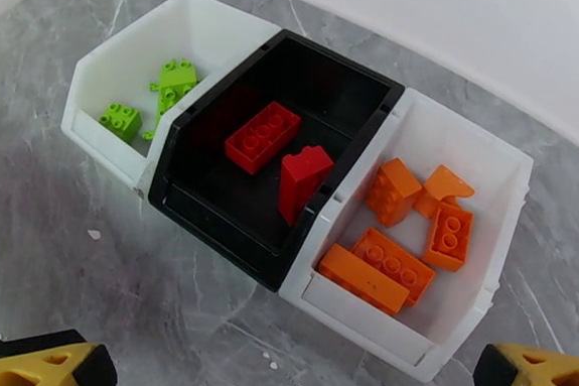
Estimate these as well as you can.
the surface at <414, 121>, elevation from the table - 6.0 cm.
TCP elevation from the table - 19.9 cm.
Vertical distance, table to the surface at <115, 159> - 3.7 cm.
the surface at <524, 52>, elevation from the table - 5.6 cm.
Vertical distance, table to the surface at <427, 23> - 2.6 cm.
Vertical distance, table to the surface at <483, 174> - 4.6 cm.
